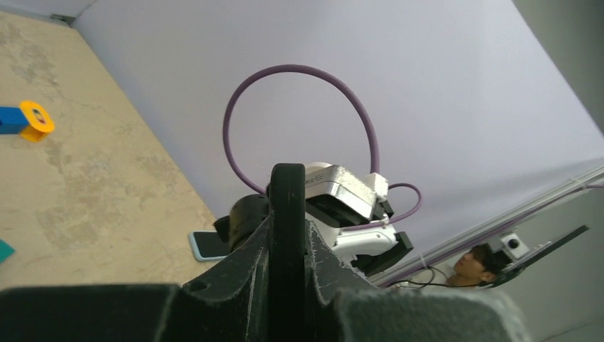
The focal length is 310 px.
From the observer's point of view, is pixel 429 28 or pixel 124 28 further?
pixel 124 28

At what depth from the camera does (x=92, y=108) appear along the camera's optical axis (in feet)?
2.219

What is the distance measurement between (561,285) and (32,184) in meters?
3.105

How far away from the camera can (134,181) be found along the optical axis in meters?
0.670

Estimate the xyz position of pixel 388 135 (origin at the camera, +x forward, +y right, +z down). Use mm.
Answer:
(778, 208, -96)

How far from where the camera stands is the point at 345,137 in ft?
2.581

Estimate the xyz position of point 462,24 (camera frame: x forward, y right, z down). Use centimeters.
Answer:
(70.8, 36.4, -34.8)

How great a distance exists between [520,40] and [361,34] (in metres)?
0.366

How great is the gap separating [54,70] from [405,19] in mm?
786

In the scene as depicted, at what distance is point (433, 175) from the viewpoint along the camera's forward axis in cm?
78.3

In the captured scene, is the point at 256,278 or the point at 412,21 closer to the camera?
the point at 256,278

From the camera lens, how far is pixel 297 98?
78.0 centimetres

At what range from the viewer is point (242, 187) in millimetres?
852

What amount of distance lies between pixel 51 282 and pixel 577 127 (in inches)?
42.29

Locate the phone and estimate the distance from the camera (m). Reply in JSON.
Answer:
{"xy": [206, 246], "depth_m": 0.745}

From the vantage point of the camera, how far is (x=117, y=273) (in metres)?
0.521

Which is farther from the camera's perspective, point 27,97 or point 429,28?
point 429,28

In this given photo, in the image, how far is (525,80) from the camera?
2.342 ft
